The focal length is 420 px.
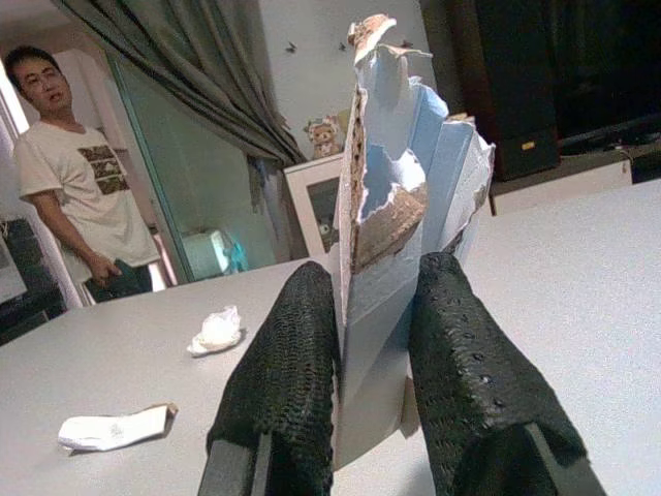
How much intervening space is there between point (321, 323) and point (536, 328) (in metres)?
0.333

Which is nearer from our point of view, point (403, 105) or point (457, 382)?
point (457, 382)

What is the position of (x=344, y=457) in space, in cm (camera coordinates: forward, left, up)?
(9.6, -0.3, -4.8)

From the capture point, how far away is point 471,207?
0.100 metres

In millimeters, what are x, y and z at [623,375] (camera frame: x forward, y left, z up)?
(267, -185, -83)

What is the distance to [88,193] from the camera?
146.8cm

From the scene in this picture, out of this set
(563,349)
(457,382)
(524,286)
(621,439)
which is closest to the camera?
(457,382)

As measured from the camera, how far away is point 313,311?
0.071 m

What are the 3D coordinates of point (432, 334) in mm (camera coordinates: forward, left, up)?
(69, -16, -14)

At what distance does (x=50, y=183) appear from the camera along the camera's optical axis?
4.555 feet

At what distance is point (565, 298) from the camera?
38.5cm

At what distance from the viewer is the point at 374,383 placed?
8.4cm

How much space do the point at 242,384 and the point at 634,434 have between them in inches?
9.81

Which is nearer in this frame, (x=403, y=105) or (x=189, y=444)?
(x=403, y=105)

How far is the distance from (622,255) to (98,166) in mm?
1605

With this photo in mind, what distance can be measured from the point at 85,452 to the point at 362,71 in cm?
40.6

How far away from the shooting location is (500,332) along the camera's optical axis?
0.218ft

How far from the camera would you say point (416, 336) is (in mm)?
76

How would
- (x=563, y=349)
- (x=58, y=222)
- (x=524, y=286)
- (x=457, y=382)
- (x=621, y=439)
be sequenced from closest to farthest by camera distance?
(x=457, y=382) → (x=621, y=439) → (x=563, y=349) → (x=524, y=286) → (x=58, y=222)

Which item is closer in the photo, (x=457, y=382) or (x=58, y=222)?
(x=457, y=382)

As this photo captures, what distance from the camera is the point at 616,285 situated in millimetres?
380

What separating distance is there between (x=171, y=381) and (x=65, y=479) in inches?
5.04
